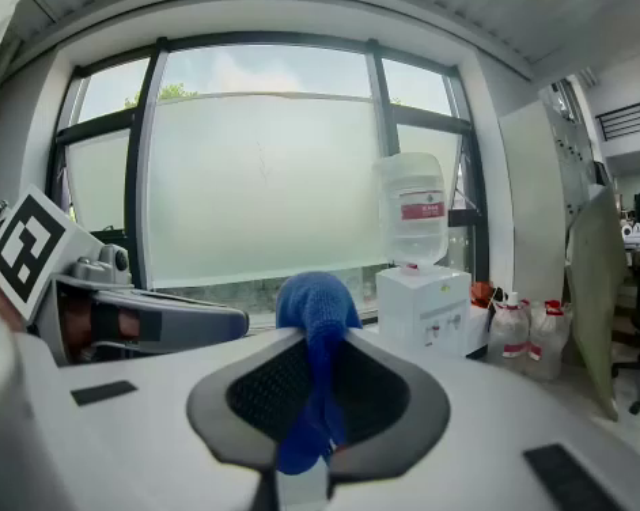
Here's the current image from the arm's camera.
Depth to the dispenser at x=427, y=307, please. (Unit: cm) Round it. 68 cm
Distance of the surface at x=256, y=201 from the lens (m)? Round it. 1.23 m
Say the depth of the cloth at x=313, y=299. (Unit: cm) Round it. 10 cm
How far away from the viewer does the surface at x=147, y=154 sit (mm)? 1038 mm
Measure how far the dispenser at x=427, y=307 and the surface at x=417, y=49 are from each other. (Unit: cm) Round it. 214 cm
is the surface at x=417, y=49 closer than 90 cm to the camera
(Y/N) N
